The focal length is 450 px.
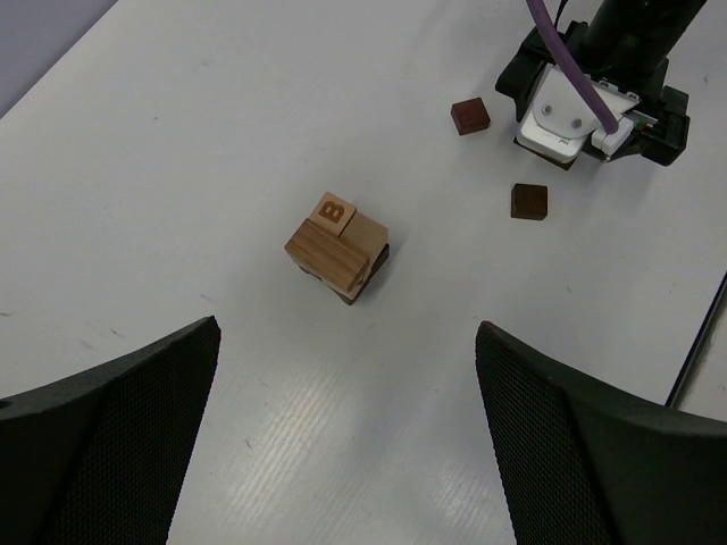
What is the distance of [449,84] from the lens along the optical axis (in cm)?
45.9

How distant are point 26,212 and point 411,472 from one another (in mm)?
446

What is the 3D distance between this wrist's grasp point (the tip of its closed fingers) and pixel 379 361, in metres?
0.243

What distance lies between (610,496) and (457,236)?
35.7 cm

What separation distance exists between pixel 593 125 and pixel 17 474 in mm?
305

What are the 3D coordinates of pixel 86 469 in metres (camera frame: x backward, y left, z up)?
(-0.080, 0.050, -0.036)

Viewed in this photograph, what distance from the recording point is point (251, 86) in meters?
0.470

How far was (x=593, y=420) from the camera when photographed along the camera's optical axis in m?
0.072

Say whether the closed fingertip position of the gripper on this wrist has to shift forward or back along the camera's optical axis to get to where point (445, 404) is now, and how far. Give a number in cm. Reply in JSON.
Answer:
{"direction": "forward", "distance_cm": 22.3}

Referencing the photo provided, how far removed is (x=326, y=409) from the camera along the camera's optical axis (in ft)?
1.234

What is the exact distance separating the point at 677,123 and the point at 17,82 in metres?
0.627

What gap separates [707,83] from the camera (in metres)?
0.445

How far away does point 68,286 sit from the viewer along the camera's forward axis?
418 mm

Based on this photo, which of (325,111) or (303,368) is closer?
(303,368)

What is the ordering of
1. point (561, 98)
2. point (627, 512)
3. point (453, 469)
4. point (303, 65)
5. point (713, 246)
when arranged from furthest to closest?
point (303, 65) > point (713, 246) > point (453, 469) > point (561, 98) > point (627, 512)

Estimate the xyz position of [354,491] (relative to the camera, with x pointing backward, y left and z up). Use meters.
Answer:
(-0.357, 0.006, -0.174)

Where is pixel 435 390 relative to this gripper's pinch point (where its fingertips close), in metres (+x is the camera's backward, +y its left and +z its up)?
(-0.227, -0.068, -0.079)

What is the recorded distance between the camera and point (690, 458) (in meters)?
0.050

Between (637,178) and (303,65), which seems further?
(303,65)

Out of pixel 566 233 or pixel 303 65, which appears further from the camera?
pixel 303 65

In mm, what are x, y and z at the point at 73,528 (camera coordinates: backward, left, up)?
(-79, 52, -45)

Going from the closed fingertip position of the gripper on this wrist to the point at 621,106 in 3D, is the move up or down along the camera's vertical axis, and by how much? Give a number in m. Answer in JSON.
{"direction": "up", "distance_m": 0.127}

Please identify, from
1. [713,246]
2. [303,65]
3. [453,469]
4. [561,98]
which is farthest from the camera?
[303,65]

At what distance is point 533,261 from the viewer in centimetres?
40.3

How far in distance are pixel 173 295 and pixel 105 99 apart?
0.793ft

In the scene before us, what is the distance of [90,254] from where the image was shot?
1.396ft

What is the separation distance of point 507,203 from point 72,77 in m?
0.485
